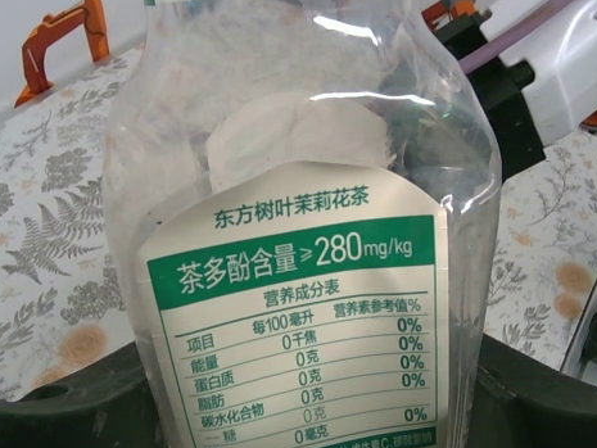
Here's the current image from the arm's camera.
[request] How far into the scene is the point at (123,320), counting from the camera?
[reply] About 49 centimeters
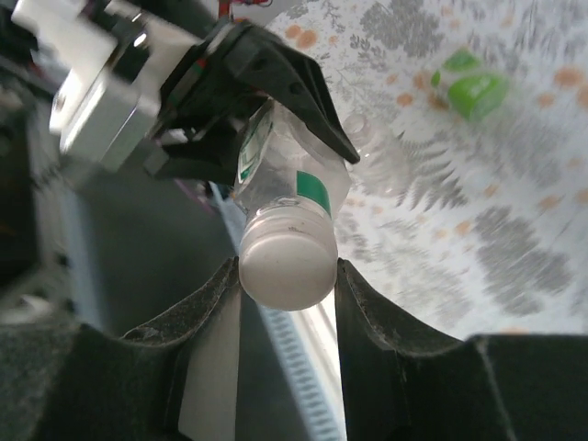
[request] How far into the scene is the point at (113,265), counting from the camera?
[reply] About 71 centimeters
